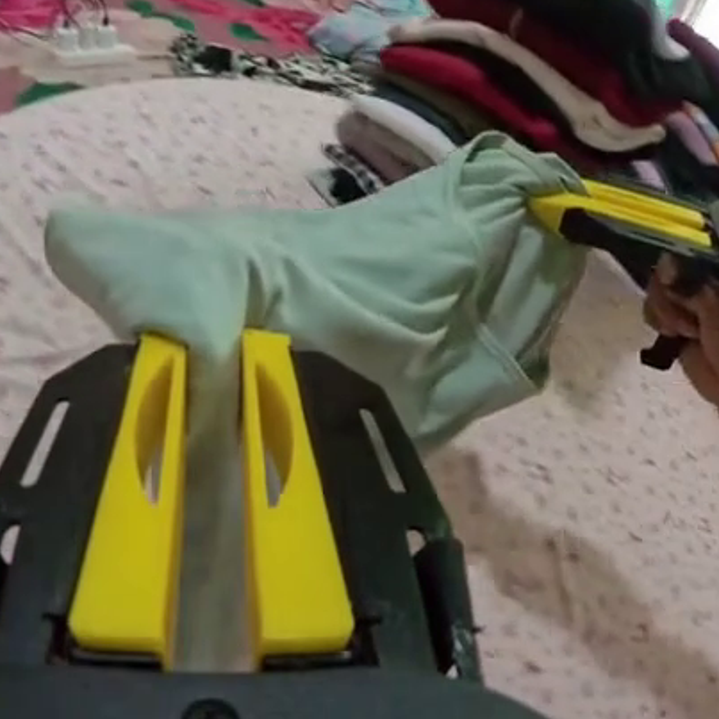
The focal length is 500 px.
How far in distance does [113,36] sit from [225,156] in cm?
49.5

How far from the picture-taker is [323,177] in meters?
0.646

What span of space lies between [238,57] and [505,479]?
3.059 feet

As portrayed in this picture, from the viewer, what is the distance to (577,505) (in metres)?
0.496

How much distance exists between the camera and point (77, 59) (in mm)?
737

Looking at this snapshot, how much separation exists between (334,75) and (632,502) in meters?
0.972

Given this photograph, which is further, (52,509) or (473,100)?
(473,100)

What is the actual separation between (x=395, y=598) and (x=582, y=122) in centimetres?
51.2

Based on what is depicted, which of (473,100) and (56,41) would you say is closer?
(473,100)

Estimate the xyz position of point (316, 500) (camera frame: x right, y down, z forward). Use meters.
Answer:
(-0.006, 0.023, 0.082)

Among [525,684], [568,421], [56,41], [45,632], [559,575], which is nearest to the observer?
[45,632]

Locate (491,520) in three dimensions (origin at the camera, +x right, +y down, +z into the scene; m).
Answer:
(0.123, 0.141, 0.442)

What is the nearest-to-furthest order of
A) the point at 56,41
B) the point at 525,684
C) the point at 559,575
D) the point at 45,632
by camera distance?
the point at 45,632 < the point at 525,684 < the point at 559,575 < the point at 56,41

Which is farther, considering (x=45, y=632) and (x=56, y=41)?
(x=56, y=41)

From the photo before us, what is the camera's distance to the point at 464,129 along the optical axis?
52.1 cm

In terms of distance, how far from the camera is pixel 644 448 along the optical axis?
0.601 m

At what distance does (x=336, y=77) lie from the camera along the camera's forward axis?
39.36 inches

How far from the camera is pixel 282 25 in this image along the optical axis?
1.251 m

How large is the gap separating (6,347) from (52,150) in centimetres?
30.2

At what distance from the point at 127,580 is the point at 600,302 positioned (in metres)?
0.827

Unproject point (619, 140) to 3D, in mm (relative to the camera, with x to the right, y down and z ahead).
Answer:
(314, -240, 524)

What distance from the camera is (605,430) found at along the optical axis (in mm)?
583

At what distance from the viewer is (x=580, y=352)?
2.158ft
